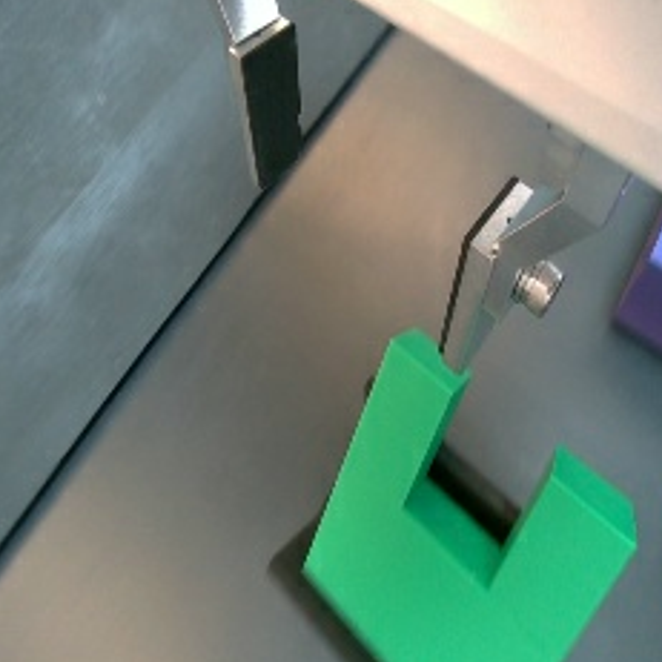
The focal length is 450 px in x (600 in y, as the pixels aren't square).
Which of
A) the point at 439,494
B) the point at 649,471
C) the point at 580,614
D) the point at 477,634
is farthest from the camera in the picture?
the point at 649,471

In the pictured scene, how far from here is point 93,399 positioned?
292 mm

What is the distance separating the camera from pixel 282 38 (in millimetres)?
149

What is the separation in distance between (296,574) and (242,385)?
107 mm

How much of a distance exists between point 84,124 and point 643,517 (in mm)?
369

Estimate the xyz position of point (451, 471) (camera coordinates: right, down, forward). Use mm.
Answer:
(56, 49, 207)

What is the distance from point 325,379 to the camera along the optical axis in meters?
0.284

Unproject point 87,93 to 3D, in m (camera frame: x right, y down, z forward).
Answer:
(-0.156, -0.114, 0.286)

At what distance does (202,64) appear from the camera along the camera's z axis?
316mm

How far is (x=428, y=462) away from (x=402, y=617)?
5.2 cm

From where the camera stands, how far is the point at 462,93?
348 mm

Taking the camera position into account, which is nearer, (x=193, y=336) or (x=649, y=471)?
(x=649, y=471)

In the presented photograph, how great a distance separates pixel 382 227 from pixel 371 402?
15.0 centimetres

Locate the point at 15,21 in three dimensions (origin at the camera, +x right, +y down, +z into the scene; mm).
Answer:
(-190, -140, 270)

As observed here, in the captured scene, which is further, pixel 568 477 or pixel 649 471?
pixel 649 471

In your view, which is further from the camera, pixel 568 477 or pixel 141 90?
pixel 141 90

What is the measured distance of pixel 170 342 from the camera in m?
0.311

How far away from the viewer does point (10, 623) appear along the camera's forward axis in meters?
0.263

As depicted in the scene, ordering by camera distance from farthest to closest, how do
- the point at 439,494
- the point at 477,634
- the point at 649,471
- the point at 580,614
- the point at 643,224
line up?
1. the point at 643,224
2. the point at 649,471
3. the point at 439,494
4. the point at 477,634
5. the point at 580,614

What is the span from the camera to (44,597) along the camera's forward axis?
0.264 m

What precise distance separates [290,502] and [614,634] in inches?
6.81

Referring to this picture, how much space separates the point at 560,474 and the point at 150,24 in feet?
1.035

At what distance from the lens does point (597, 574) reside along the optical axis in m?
0.151
